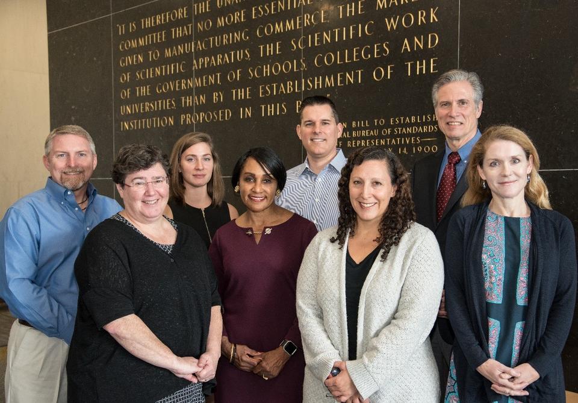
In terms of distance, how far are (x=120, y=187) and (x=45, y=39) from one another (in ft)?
20.4

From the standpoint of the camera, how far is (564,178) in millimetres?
3152

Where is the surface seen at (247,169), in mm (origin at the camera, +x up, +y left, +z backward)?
(146, 188, -2531)

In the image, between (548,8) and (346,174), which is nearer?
(346,174)

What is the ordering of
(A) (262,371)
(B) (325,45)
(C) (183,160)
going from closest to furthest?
(A) (262,371) → (C) (183,160) → (B) (325,45)

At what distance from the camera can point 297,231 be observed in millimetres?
2504

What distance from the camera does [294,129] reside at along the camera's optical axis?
4.58m

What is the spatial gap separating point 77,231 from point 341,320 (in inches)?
53.1

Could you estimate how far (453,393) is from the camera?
2.15 m

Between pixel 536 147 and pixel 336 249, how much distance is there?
68.7 inches

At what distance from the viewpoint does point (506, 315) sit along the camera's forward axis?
2.02 m

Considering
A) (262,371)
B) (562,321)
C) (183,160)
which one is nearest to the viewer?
(562,321)

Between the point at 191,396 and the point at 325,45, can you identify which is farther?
the point at 325,45

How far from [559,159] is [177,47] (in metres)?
3.77

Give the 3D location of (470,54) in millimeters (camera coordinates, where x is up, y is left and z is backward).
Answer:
(931, -1151, -3514)

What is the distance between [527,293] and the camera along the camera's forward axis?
2000 millimetres

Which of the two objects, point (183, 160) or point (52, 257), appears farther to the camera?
point (183, 160)

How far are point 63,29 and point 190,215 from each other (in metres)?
4.66

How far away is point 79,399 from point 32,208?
0.97 meters

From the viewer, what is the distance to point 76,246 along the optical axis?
259 centimetres

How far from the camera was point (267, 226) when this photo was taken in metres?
2.52

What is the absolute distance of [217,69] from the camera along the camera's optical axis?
5.15 metres

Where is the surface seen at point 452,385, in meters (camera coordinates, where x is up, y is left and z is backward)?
(-0.72, -0.64, -2.17)
